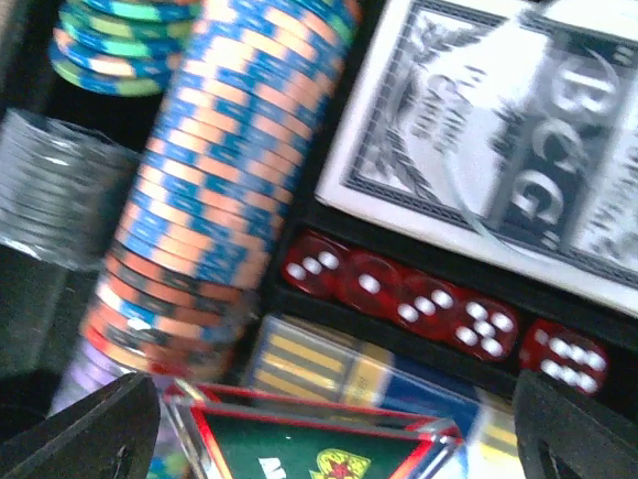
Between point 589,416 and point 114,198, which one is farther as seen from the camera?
point 114,198

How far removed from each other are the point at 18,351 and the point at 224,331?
0.091 metres

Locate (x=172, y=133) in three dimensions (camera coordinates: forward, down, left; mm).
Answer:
(102, -25, 35)

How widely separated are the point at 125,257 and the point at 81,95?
0.066 meters

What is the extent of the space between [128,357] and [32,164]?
0.056m

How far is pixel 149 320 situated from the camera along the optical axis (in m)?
0.100

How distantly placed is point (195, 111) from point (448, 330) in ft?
0.276

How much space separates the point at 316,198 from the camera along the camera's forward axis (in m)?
0.118

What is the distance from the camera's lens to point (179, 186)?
0.329 ft

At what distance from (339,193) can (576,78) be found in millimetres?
62

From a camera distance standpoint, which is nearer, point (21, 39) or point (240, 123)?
point (240, 123)

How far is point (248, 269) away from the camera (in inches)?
4.30

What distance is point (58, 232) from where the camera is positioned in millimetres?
114

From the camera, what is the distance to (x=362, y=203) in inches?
4.36

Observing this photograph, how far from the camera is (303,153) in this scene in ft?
0.368

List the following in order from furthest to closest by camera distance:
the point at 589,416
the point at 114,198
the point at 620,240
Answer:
the point at 114,198, the point at 620,240, the point at 589,416

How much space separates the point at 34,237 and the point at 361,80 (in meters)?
0.094

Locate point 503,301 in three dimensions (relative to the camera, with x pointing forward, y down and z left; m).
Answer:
(0.113, 0.016, -0.049)

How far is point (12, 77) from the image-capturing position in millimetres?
125

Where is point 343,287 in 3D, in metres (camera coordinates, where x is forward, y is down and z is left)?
(0.118, 0.013, -0.007)

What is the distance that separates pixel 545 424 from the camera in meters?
0.080

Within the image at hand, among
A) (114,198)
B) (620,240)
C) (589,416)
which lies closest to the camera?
(589,416)
